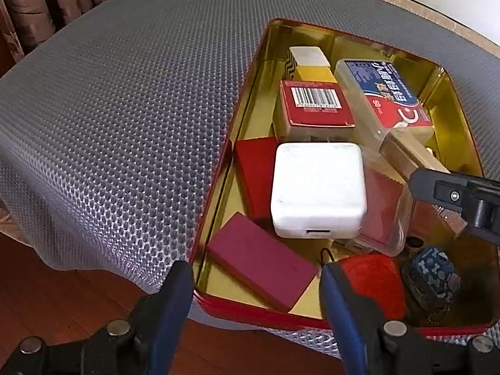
I want to know how far the white charger located at (319,183) is from the red case located at (277,274).

5.5 centimeters

Quick question, how long is the red case located at (277,274)?

5.9 centimeters

Give your best guess for how wide the red case located at (277,274) is.

3.1 centimeters

